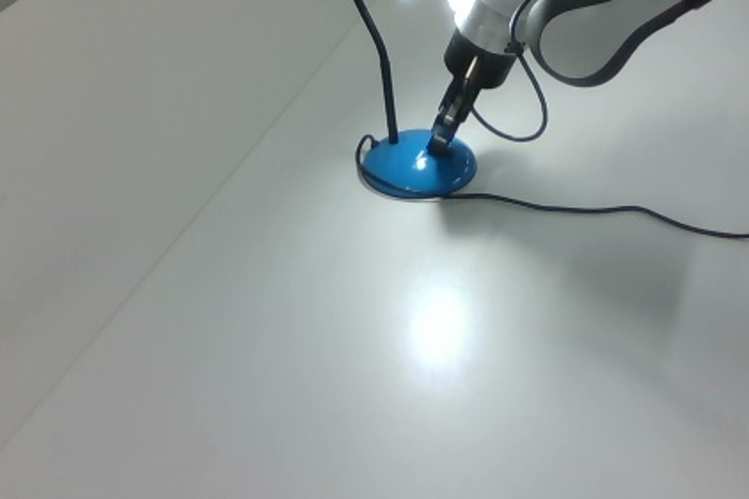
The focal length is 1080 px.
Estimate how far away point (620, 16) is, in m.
0.96
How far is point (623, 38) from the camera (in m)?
0.97
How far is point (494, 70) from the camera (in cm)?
115.0
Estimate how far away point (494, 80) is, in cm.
116.1
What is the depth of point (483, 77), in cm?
115.5
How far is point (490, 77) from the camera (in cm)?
115.5
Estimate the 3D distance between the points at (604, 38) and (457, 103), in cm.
24.3
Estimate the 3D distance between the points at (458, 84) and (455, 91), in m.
0.01
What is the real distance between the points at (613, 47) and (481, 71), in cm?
20.3
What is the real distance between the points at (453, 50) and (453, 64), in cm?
1.5
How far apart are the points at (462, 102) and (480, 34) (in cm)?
9.1
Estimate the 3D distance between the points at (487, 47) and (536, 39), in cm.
12.3
